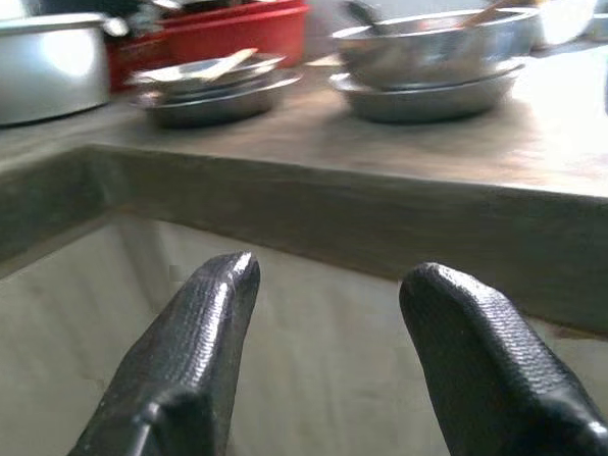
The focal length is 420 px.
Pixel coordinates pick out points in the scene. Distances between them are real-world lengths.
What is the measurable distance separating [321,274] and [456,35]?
206mm

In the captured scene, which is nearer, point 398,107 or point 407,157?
point 407,157

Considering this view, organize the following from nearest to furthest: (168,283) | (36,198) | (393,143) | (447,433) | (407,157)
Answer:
(447,433)
(407,157)
(393,143)
(36,198)
(168,283)

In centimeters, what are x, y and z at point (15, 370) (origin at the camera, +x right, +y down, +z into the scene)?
(-29.1, 14.4, 41.4)

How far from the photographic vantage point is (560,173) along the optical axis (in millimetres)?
218

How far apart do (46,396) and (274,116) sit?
0.387m

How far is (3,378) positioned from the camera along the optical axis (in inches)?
15.99

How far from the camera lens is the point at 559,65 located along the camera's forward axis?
463 millimetres

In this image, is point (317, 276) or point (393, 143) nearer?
point (393, 143)

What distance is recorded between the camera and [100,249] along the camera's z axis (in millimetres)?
468

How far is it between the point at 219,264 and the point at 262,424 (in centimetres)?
56.5

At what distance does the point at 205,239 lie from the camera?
0.420 meters

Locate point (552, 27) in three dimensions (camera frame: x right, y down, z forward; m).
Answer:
(0.325, -0.264, 0.540)

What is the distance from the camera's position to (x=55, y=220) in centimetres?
42.2

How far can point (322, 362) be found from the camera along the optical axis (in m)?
0.421

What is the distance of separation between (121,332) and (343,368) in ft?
0.929

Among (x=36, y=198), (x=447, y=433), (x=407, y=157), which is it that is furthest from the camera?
(x=36, y=198)

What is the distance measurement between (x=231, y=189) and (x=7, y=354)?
291 mm

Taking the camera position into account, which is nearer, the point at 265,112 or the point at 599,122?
the point at 599,122

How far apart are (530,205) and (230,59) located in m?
0.318

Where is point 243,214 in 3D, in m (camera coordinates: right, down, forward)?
(-0.049, -0.011, 0.339)

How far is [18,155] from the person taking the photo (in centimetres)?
42.6

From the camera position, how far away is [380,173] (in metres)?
0.251
